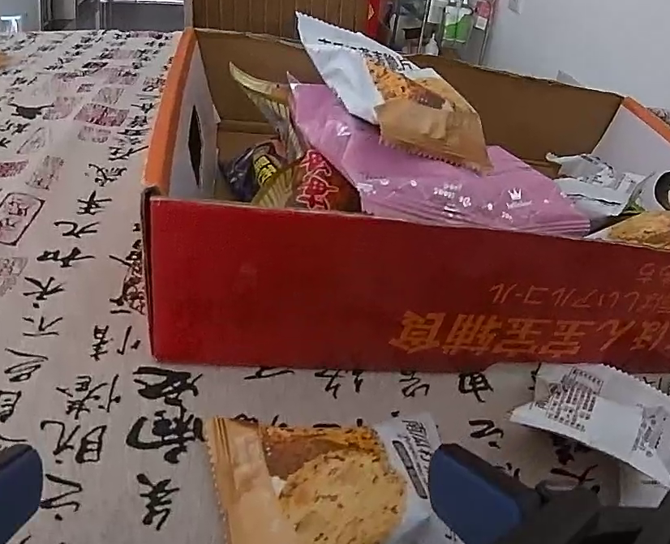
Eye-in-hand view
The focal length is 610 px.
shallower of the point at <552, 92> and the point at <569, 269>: the point at <569, 269>
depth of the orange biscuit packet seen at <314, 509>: 159 mm
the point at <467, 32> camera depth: 1910 mm
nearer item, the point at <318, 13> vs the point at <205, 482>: the point at <205, 482>
